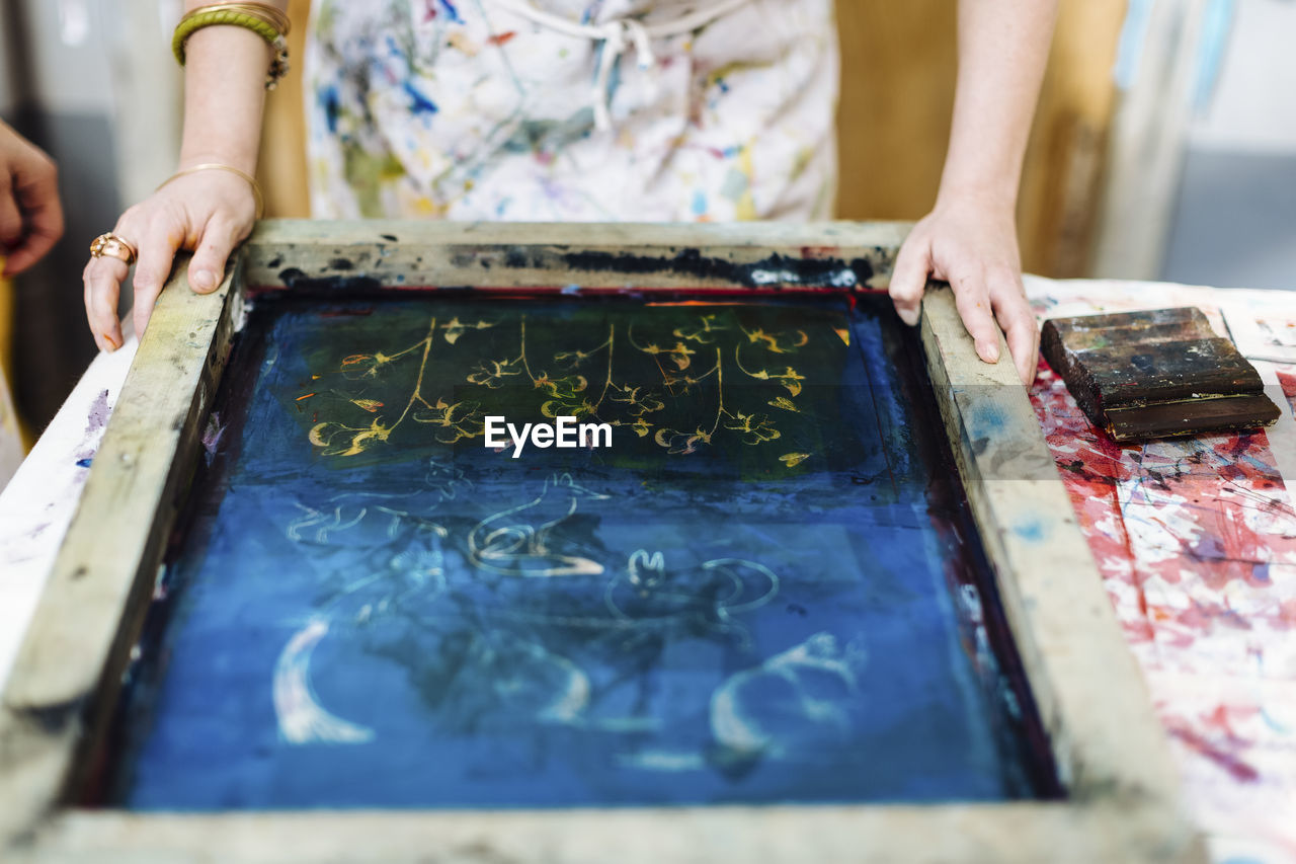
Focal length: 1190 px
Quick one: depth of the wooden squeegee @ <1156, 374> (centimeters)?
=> About 72.3 centimeters.
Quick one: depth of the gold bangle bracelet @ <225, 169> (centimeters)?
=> About 80.6 centimeters.
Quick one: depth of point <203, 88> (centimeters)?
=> About 83.0 centimeters.
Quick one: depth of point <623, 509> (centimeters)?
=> About 63.7 centimeters.
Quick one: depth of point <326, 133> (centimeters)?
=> About 92.6 centimeters.
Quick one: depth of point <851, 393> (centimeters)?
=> About 71.5 centimeters.
